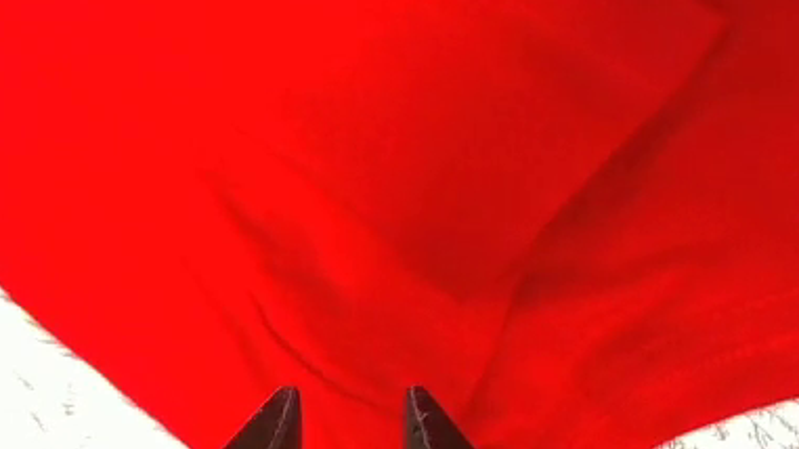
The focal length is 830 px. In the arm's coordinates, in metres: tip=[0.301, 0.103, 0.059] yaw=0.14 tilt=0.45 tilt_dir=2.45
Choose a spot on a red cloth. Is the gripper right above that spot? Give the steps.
Red cloth: at (588, 112)
Where the gripper would land: (414, 282)
Gap right in the image ≈ 0.032 m
Gap up in the image ≈ 0.044 m
Image right, in the arm's axes = (cos(yaw), sin(yaw)) = (cos(0.14), sin(0.14)) = (0.990, 0.140)
Image up, in the arm's axes = (-sin(yaw), cos(yaw)) = (-0.140, 0.990)
Move = gap right * image right + gap up * image up = 0.032 * (0.990, 0.140) + 0.044 * (-0.140, 0.990) = (0.026, 0.048) m
Target = tip + move = (0.301, 0.103) + (0.026, 0.048) = (0.327, 0.151) m
Length of the move = sqrt(0.026^2 + 0.048^2) = 0.055 m
Lined up (within 0.02 m)? 0.055 >= 0.02, so no
